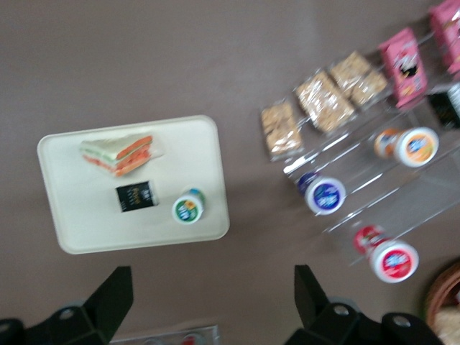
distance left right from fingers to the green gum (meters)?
0.074 metres to the left.
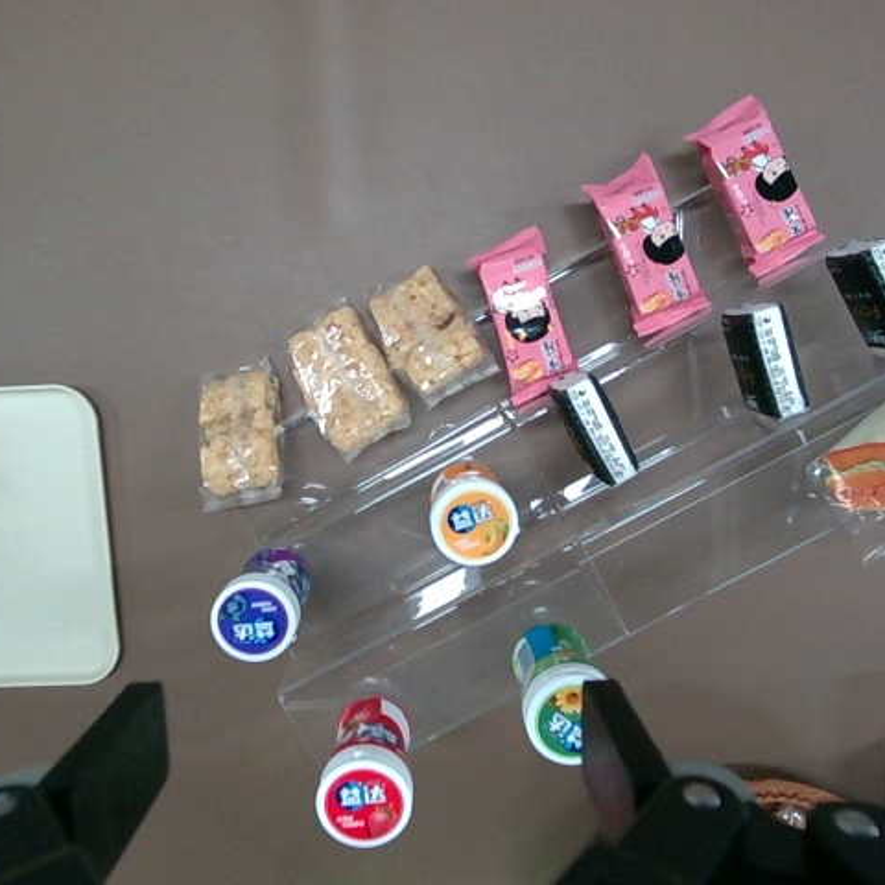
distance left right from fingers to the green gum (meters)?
0.086 metres to the right.
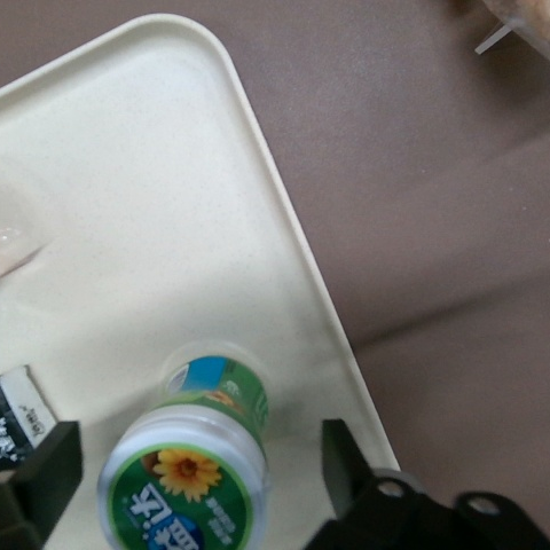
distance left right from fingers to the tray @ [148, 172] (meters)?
0.030 metres to the left.
